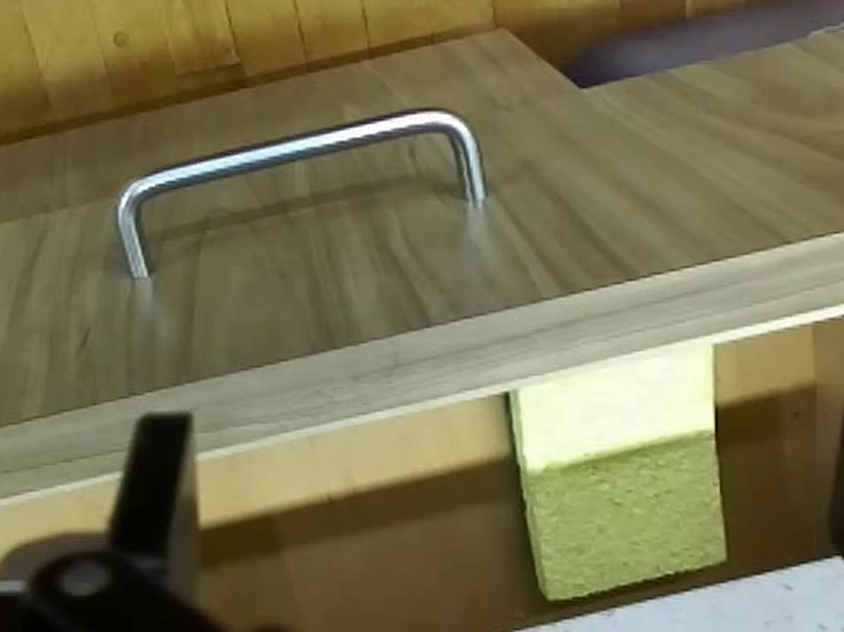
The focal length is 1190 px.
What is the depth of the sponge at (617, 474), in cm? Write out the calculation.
True size ≈ 6.9 cm
Edge pixels: (523, 489), (717, 459)
Size in pixels = √((717 - 523)² + (489 - 459)²) = 196 px
Depth = focal length × true size / size in pixels = 1190 × 6.9 / 196 = 41.9 cm
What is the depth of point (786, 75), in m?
0.392
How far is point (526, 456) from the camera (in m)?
0.410
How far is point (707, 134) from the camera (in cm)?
36.1
